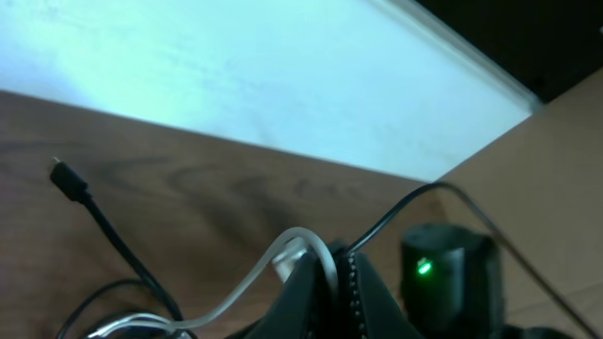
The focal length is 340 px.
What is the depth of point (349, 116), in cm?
69.0
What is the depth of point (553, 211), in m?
0.824
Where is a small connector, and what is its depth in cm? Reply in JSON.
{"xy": [66, 179], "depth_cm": 42.7}
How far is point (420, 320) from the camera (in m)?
0.234
